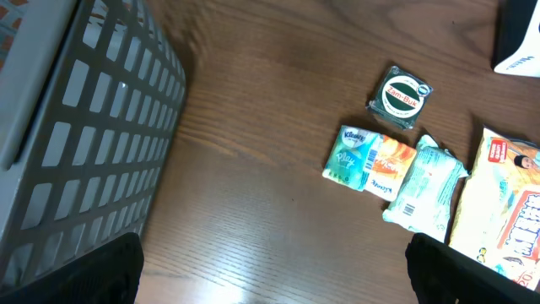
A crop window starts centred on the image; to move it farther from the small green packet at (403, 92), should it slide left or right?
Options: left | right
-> left
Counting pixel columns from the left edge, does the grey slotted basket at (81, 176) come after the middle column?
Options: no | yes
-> no
